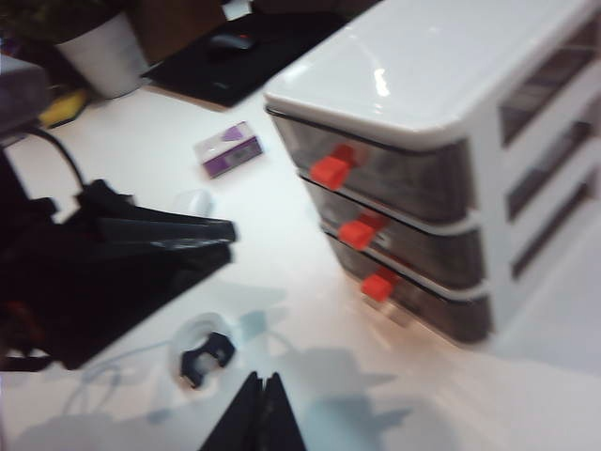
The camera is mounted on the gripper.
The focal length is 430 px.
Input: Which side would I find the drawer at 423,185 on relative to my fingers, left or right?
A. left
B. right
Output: B. right
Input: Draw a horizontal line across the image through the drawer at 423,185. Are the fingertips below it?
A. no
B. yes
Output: B. yes
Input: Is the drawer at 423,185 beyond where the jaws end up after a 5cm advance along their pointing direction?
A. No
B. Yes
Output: B. Yes
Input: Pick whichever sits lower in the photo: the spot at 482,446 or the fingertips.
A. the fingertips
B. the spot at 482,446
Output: B. the spot at 482,446
